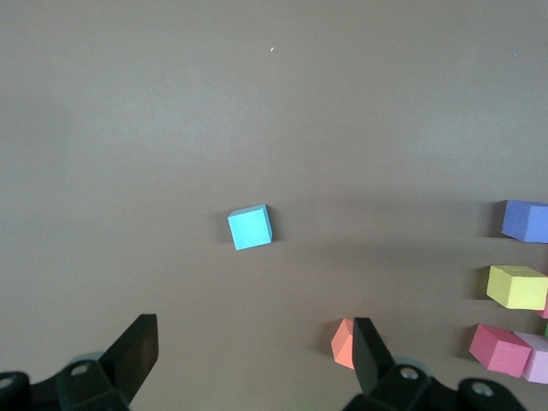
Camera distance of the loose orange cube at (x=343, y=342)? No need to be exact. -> 59 centimeters
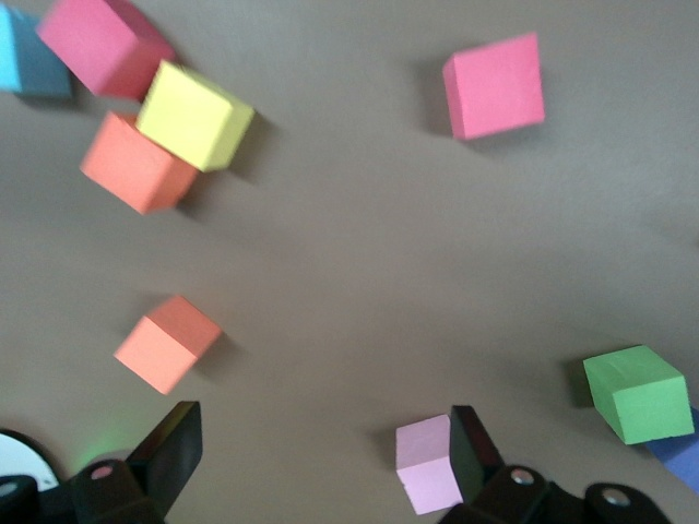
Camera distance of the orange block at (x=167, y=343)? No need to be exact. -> 40 centimeters
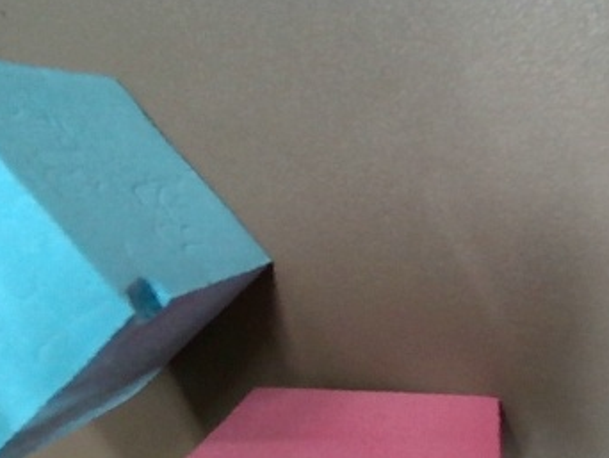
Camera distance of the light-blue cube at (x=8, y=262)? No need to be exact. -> 13 centimeters
